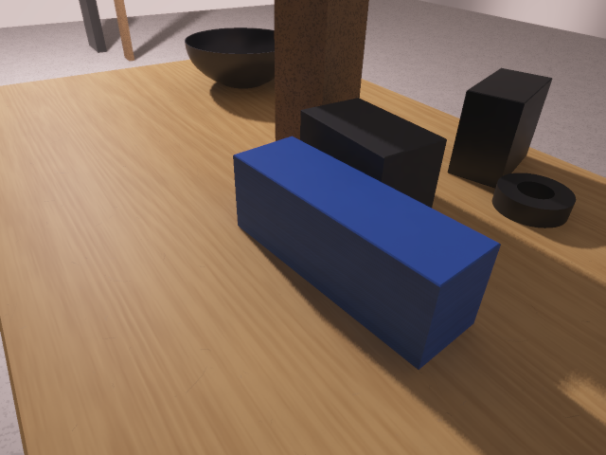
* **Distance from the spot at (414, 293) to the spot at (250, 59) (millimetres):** 468
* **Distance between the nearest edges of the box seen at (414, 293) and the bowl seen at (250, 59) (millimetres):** 282
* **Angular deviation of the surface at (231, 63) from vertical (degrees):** 11
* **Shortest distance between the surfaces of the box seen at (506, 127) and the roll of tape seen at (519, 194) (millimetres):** 4
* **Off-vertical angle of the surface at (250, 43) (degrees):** 24
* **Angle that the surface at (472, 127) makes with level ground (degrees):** 90
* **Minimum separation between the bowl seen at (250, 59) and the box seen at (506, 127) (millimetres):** 286
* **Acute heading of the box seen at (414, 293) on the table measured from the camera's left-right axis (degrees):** 50
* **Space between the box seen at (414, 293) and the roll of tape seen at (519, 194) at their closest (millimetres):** 137
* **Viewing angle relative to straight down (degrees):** 55
